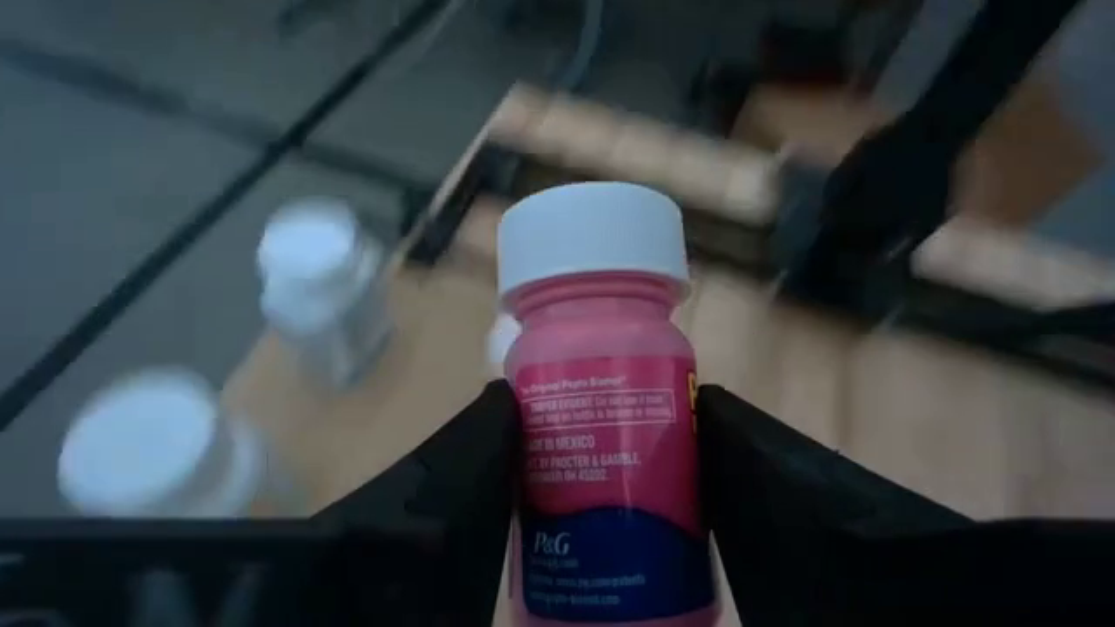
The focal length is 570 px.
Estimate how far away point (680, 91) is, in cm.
228.2
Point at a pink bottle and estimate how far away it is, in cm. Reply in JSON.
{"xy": [610, 542], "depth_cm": 8.5}
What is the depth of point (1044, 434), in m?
0.484
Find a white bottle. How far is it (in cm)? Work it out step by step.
Pixel: (323, 303)
Opposite edges: (262, 299), (382, 287)
Apparent size = √((382 − 262)² + (299 − 287)²) = 121 px
True size ≈ 5.2 cm
Distance = focal length × true size / apparent size = 570 × 5.2 / 121 = 24.5 cm
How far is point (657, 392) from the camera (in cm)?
9.2
